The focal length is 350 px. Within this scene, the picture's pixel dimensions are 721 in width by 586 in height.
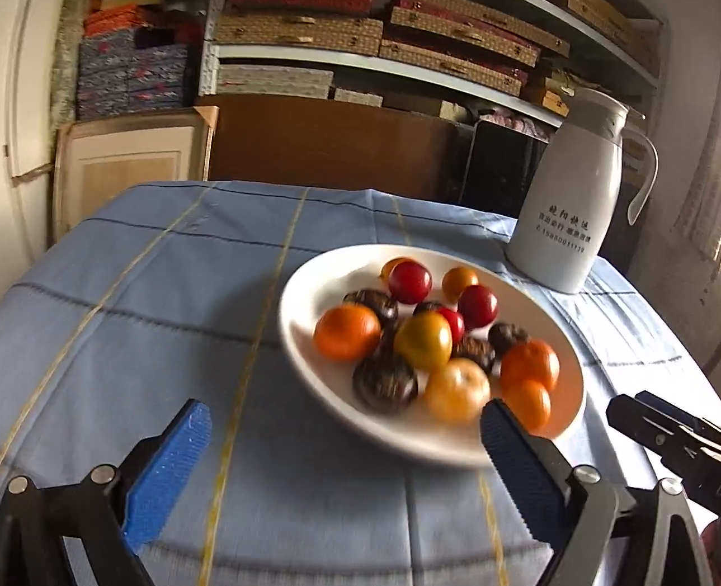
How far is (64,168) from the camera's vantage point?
85.0 centimetres

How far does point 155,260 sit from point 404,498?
0.324 m

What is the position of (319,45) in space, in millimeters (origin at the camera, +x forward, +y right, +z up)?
(890, -119, 799)

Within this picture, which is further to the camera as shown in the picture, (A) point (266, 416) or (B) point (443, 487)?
(A) point (266, 416)

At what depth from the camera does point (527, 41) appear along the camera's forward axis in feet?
3.179

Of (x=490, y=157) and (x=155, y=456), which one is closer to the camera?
(x=155, y=456)

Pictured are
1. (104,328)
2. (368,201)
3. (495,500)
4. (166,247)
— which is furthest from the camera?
(368,201)

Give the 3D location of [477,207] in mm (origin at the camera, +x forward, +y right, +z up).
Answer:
(1150, 418, 305)

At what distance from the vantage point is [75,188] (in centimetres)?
88.8

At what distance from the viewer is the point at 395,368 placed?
8.13 inches

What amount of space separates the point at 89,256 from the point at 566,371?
49.3cm

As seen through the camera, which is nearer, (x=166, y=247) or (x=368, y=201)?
(x=166, y=247)

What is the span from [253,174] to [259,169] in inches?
1.12

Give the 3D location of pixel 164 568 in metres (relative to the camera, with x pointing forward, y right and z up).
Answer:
(0.105, -0.094, -0.133)

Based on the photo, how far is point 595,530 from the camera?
45 millimetres

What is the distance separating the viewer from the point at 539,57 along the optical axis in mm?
1092

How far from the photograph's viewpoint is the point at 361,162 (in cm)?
111.2

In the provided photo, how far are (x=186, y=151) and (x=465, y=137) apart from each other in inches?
37.41

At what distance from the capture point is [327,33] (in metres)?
0.870

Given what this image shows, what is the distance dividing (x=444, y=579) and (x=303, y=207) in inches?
19.05

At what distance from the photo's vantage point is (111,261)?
0.299 metres

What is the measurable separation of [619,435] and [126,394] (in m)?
0.401

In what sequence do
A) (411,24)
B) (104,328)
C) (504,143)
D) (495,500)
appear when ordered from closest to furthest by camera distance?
(495,500) < (104,328) < (411,24) < (504,143)
